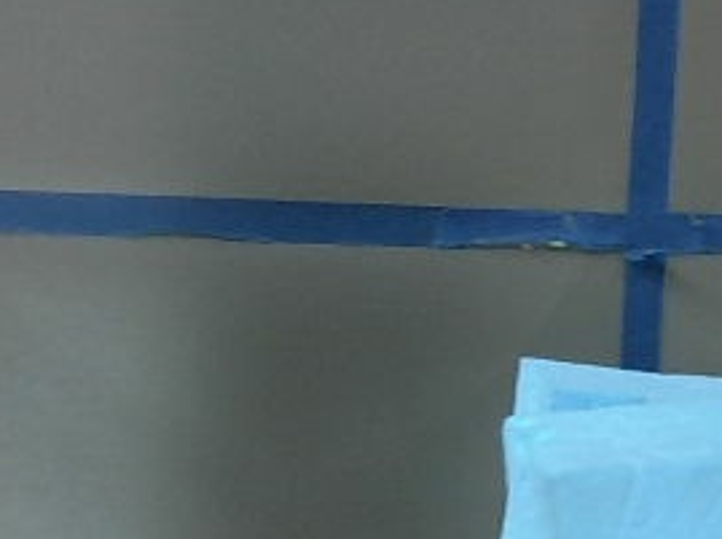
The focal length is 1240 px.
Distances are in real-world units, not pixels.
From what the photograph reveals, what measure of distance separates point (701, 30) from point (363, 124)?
3.27 inches

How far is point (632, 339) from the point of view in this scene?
294 mm

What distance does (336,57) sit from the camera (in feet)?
0.971

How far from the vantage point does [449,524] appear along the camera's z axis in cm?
29.8

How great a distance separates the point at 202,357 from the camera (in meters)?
0.300

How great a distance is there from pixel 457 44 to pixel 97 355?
0.111 meters

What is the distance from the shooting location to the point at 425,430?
0.298 m

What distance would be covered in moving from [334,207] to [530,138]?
0.049 m

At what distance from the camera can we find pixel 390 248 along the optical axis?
297 millimetres

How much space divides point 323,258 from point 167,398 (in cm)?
4.9

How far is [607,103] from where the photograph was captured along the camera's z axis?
29.2 centimetres

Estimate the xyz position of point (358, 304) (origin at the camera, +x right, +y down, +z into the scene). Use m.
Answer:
(0.000, 0.008, 0.298)

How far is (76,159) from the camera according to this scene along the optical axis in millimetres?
301

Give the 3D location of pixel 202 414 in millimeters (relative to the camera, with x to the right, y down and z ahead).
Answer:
(-37, 34, 301)

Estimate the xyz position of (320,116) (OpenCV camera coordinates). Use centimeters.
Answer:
(-0.9, -3.6, 29.7)

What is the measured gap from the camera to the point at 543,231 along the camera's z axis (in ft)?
0.966
